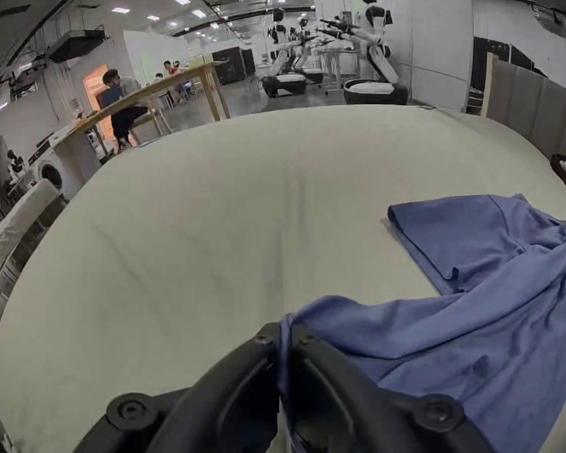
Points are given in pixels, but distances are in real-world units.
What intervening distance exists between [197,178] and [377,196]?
1.180 ft

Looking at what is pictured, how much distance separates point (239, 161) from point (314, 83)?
4.353m

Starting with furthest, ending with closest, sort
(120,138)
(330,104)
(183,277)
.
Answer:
(330,104) > (120,138) > (183,277)

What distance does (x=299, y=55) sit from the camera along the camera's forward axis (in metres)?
3.544

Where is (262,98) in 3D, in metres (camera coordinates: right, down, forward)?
(-0.377, -2.287, 3.365)

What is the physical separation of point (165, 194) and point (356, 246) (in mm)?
390

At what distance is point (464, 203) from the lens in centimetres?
25.4

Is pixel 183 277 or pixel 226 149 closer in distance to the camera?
pixel 183 277

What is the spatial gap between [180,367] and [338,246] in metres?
0.222

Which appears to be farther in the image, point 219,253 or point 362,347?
point 219,253

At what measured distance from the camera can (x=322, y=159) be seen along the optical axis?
0.417 meters

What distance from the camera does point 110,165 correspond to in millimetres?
743

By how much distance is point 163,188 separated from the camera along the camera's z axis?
0.434 meters

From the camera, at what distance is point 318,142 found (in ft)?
1.582

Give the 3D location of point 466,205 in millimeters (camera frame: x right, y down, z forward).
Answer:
(289, -36, 252)

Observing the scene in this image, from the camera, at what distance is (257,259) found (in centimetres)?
25.4

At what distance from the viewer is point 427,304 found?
16.9 centimetres

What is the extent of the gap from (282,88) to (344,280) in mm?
3526

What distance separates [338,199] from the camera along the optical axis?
1.041 ft

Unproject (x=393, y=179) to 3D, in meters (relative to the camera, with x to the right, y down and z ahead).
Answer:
(0.195, -0.085, 0.339)

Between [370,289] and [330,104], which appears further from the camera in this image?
[330,104]

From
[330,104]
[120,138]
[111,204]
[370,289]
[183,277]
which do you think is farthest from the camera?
[330,104]

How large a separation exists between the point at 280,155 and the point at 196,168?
0.673ft
